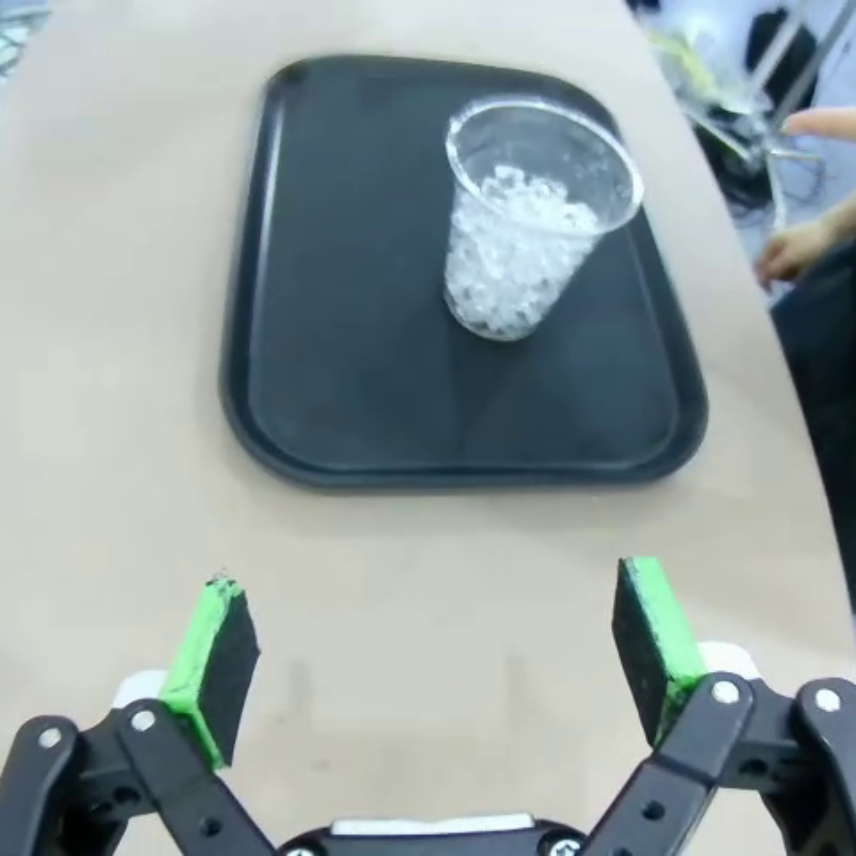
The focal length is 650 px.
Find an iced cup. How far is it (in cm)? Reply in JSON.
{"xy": [526, 225], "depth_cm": 28.6}
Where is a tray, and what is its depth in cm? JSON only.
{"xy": [323, 357], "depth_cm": 34.5}
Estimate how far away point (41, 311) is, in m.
0.337
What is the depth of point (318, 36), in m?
0.481
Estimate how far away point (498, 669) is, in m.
0.283
